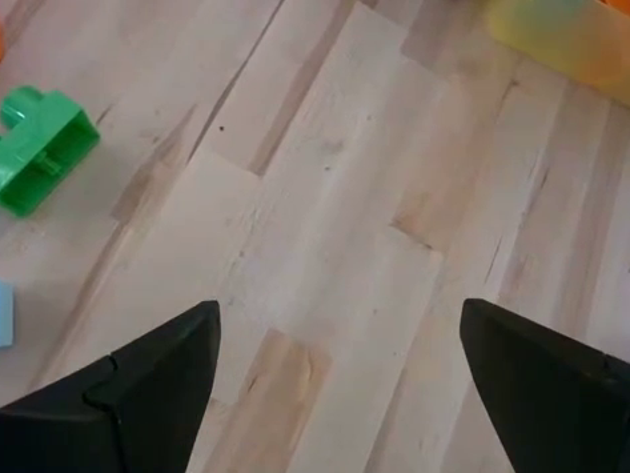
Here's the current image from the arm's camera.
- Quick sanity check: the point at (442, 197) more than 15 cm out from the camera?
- yes
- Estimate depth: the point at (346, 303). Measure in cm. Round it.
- Around 27 cm.
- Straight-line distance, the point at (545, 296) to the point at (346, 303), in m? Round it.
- Roughly 0.15 m in a straight line.
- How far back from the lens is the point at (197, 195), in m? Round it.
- I'd estimate 0.26 m.
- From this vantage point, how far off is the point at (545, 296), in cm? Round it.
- Estimated at 31 cm.
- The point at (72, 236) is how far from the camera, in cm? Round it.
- I'd estimate 24 cm.
